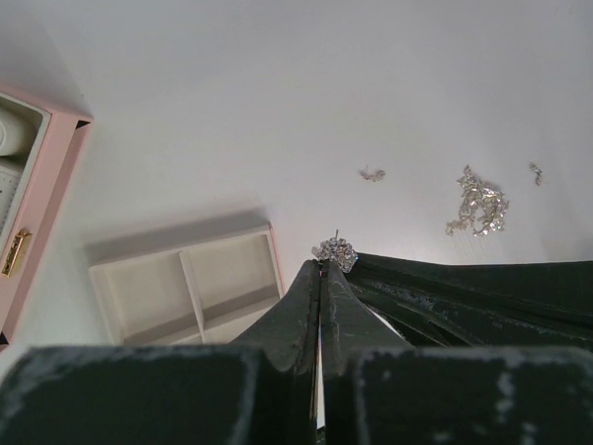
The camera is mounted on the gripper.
Q1. What's the camera's distance to the small sparkling silver earring at 336,252 in m? Leave out the unit.
A1. 0.150

Q2. depth from camera for pixel 227,294
(in m) Leave out the unit.
A2. 0.430

Q3. What's the distance between pixel 335,331 and the small sparkling silver earring at 336,252 in m? Leave out the unit.
A3. 0.067

Q4. From where this photo was taken, how far away is pixel 120,193 in m? Leave out the unit.
A4. 0.407

Q5. closer to camera: pixel 188,311 or pixel 335,331?
A5. pixel 335,331

Q6. What is the direct line distance between pixel 503,121 and pixel 268,292 in m? Leave out the unit.
A6. 0.308

Q7. Estimate how far from the lens pixel 268,292 is. (in m) Leave out the unit.
A7. 0.434

Q8. What is the depth value of pixel 503,121 in m? Leave out the unit.
A8. 0.439

